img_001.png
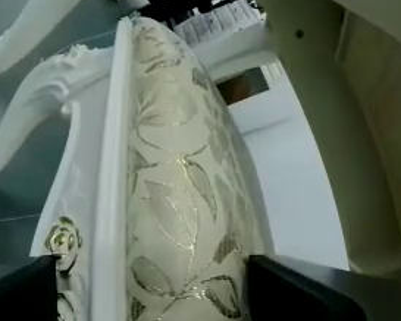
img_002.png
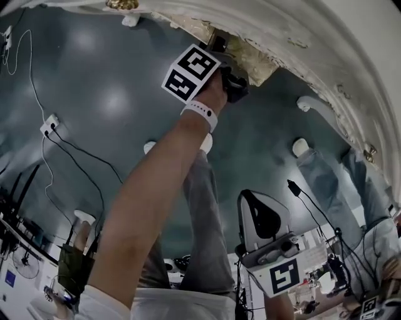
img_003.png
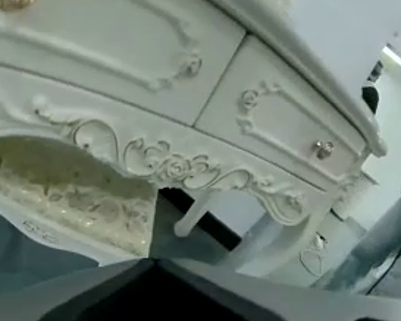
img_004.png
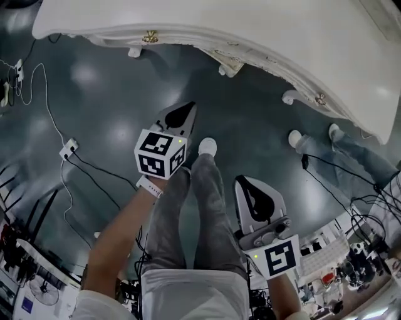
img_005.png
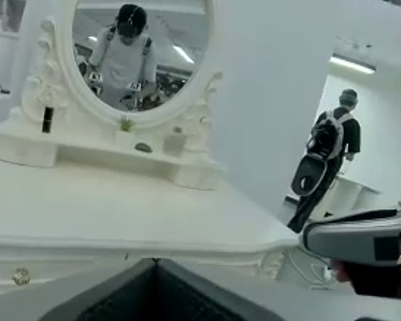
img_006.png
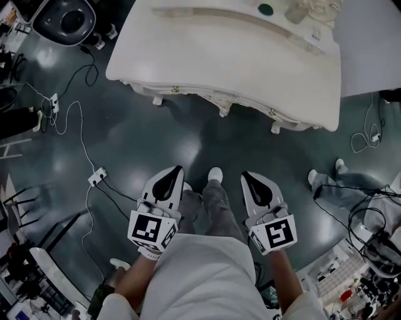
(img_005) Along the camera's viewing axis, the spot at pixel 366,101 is 3.058 m out.
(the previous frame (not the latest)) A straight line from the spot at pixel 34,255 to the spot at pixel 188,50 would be 0.750 m long.
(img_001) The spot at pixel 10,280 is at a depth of 0.057 m.
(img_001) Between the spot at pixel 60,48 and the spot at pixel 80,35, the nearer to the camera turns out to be the spot at pixel 60,48.
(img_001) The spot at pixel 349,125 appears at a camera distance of 0.362 m.
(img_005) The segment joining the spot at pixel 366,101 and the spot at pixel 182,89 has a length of 3.577 m.
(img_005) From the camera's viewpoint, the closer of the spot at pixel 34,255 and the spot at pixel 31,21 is the spot at pixel 34,255.
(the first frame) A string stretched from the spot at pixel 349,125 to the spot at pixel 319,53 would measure 0.147 m.
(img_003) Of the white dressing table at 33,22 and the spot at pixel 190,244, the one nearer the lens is the white dressing table at 33,22.
